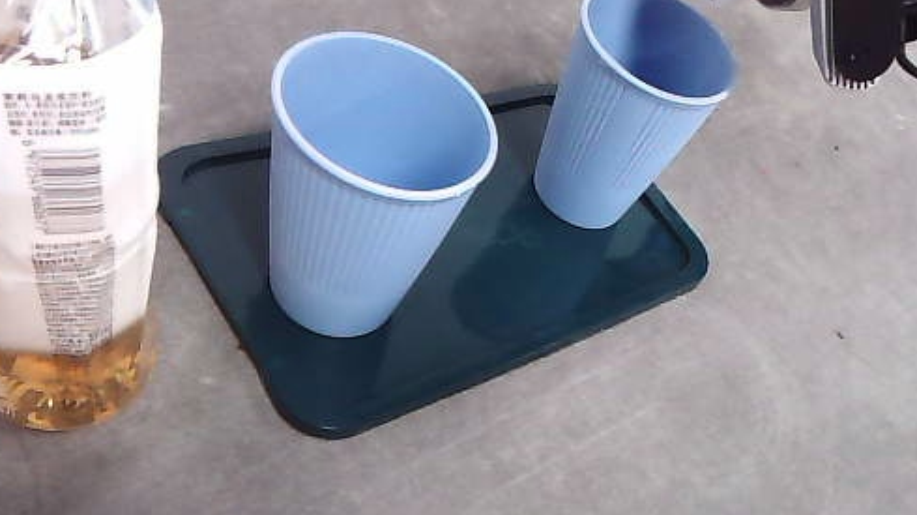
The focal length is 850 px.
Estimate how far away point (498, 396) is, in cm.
40.2
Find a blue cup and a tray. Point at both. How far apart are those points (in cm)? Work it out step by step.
Blue cup: at (609, 111), depth ≈ 40.8 cm
Tray: at (517, 283), depth ≈ 44.0 cm
Offset in the image plane ≈ 9.2 cm
Depth offset = 44.0 - 40.8 = 3.2 cm
Distance = √(offset in the image plane² + depth offset²) = √(9.2² + 3.2²) = 9.7 cm
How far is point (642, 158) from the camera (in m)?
0.432
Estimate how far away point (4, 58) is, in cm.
18.9
